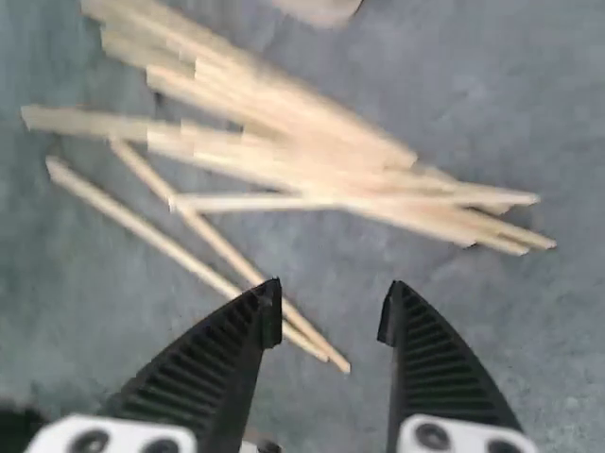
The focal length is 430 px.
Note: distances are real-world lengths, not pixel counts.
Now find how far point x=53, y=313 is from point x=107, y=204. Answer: ~7.3 cm
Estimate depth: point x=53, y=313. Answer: ~25.0 cm
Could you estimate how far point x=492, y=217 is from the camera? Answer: ~25.5 cm
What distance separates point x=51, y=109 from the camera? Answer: ~23.2 cm
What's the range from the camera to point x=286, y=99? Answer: ~23.5 cm
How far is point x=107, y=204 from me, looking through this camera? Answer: ~24.1 cm
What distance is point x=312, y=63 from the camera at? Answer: ~23.5 cm
